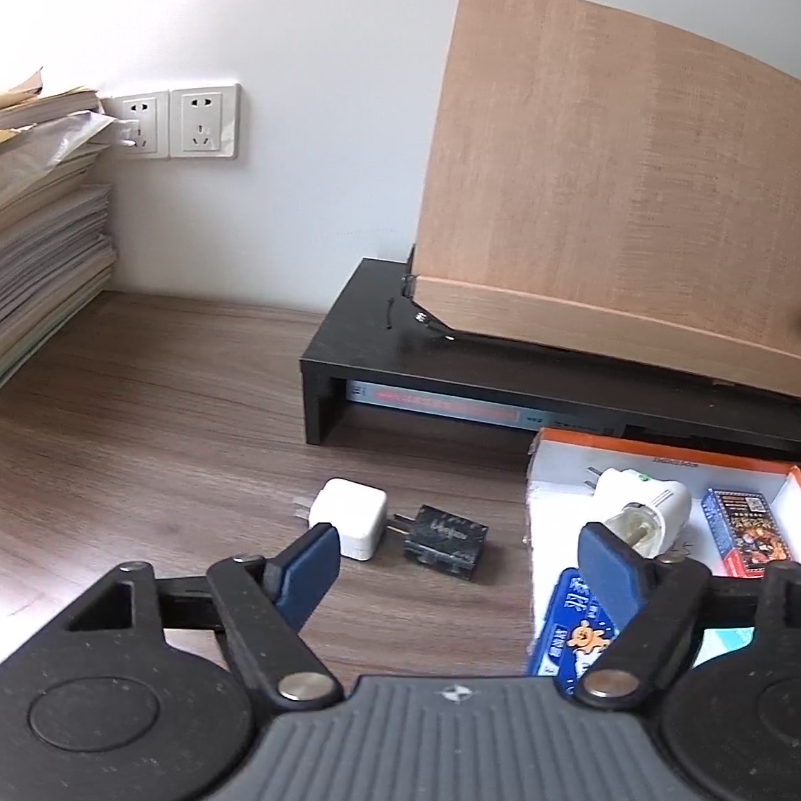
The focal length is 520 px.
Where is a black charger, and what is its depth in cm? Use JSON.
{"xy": [446, 540], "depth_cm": 30.3}
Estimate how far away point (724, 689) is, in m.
0.054
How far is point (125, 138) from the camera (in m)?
0.421
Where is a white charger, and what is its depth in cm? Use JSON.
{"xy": [353, 516], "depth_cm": 29.8}
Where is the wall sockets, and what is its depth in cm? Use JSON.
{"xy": [176, 121], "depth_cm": 41.9}
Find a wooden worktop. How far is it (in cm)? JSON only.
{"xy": [138, 426], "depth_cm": 36.2}
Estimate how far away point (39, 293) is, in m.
0.390
